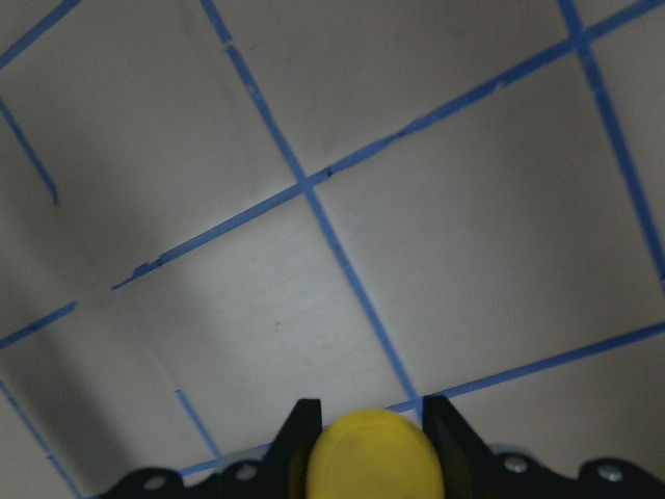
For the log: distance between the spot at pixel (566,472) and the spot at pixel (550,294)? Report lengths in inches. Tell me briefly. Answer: Just about 7.5 inches.
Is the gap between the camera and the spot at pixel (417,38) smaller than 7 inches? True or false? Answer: False
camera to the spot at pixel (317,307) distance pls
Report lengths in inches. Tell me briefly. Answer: Looks like 18.6 inches.
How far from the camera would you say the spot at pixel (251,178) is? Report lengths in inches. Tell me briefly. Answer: I'd estimate 17.5 inches.
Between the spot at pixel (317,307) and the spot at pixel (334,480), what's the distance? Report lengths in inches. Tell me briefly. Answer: About 13.4 inches apart.
